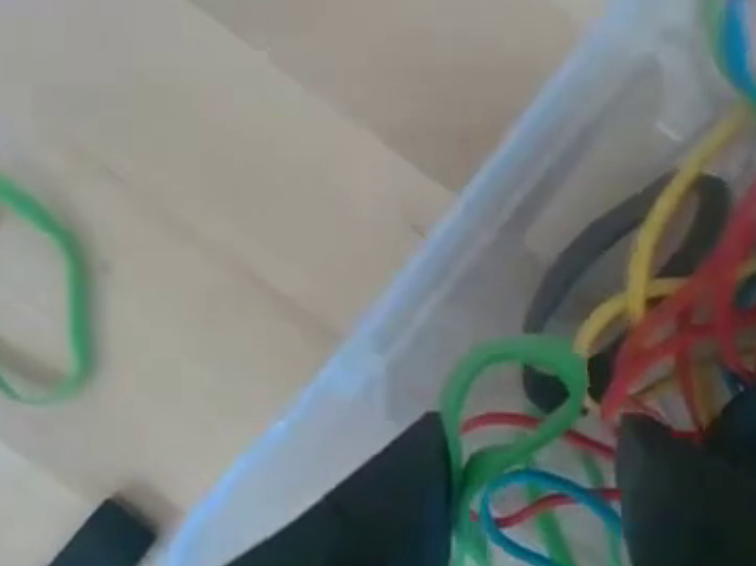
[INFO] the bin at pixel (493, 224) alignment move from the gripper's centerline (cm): 1 left, 2 up
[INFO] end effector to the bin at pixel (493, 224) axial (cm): 7
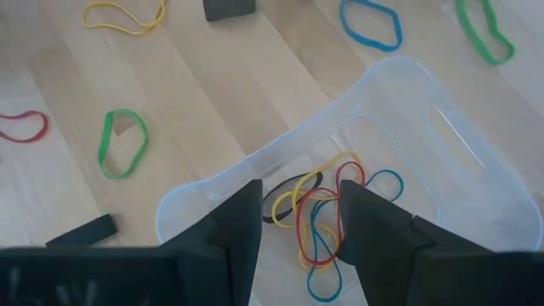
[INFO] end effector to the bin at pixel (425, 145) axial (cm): 13
